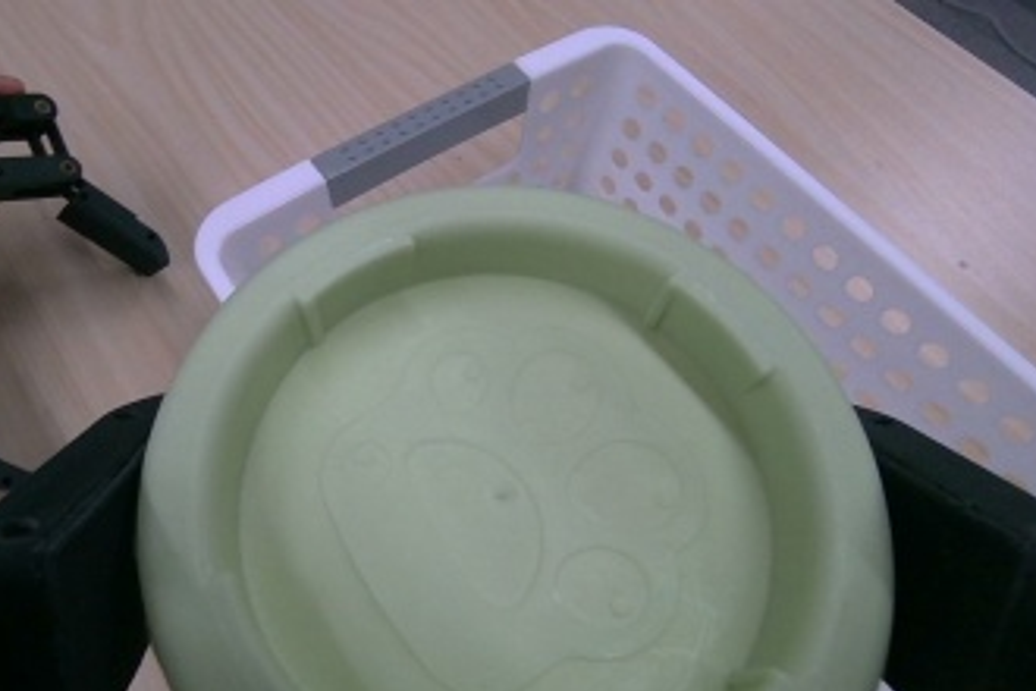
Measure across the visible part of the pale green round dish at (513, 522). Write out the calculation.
True size ≈ 7.7 cm
Edge pixels: (145, 471), (874, 471)
Apparent size = 874 − 145 = 729 px
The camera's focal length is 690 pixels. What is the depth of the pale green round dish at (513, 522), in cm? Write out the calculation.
Distance = focal length × true size ÷ apparent size = 690 × 7.7 ÷ 729 = 7.3 cm
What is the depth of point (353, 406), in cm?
8.1
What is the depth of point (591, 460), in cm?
7.9
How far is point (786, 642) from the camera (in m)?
0.066
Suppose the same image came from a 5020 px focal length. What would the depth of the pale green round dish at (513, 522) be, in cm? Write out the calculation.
Distance = focal length × true size ÷ apparent size = 5020 × 7.7 ÷ 729 = 53.0 cm
